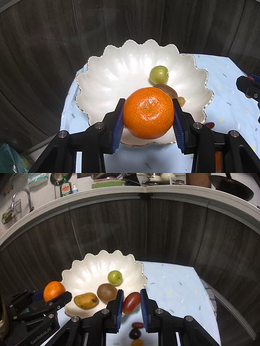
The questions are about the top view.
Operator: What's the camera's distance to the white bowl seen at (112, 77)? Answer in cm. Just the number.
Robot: 31.7
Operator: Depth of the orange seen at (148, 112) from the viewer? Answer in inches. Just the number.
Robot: 3.5
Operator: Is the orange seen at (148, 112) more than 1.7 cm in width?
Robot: Yes.
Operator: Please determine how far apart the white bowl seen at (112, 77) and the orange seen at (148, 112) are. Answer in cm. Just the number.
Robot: 24.6
